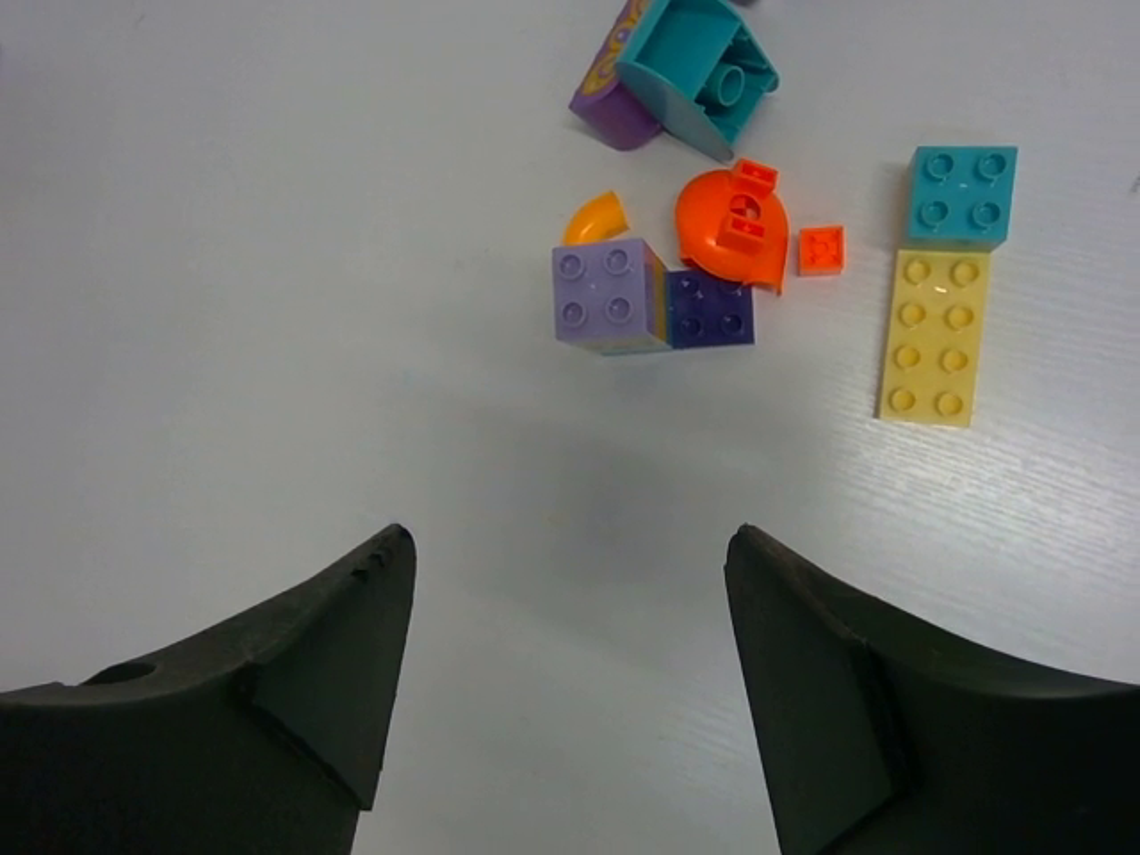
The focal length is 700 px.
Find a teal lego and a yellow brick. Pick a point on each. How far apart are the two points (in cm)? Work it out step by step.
Teal lego: at (959, 209), depth ≈ 23.6 cm
Yellow brick: at (939, 285), depth ≈ 25.5 cm
Offset across the image ≈ 2.2 cm
Depth offset = 25.5 - 23.6 = 1.9 cm
Total distance = √(offset across the image² + depth offset²) = √(2.2² + 1.9²) = 2.9 cm
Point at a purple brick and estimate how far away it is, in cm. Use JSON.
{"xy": [709, 310], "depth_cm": 27.9}
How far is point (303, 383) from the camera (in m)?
0.345
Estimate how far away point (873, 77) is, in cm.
26.8
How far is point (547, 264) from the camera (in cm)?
30.8
